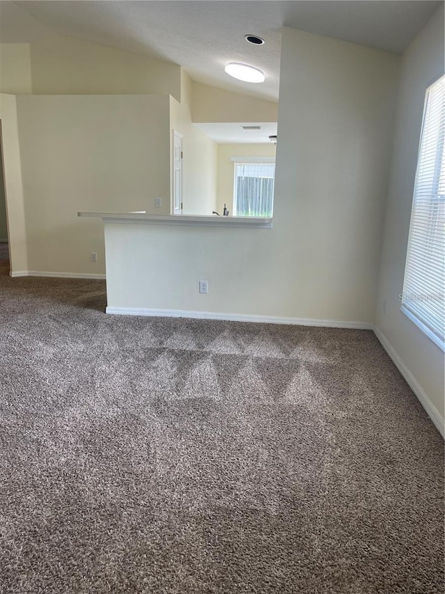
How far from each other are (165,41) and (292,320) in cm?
326

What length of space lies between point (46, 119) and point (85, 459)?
4.82 m

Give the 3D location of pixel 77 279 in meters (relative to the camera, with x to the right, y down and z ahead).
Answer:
(-2.02, -0.24, 5.54)

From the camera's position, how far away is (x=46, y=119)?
5.18 metres

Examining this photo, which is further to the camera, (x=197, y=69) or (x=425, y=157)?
(x=197, y=69)

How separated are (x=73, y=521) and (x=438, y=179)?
104 inches

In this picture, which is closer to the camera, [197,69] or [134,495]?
[134,495]

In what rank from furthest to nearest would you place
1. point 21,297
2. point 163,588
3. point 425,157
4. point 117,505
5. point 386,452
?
point 21,297 → point 425,157 → point 386,452 → point 117,505 → point 163,588

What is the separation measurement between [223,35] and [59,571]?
162 inches

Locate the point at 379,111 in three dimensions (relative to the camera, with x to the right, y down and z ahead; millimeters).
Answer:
(1327, -1565, 3371)

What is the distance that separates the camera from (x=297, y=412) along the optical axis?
2283 mm

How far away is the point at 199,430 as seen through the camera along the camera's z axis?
209 centimetres

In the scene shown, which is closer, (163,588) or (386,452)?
(163,588)

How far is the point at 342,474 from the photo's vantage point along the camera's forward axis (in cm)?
178

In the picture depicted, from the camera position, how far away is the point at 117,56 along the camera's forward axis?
5082mm

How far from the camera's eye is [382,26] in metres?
2.84

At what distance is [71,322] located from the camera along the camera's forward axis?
3.74m

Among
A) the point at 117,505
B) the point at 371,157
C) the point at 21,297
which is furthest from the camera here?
the point at 21,297

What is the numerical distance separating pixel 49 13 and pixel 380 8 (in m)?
3.63

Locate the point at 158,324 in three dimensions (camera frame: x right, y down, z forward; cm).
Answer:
(-60, 26, 376)

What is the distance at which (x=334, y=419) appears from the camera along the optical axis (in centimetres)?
222

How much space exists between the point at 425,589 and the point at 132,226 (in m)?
3.41

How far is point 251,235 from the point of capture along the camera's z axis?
147 inches
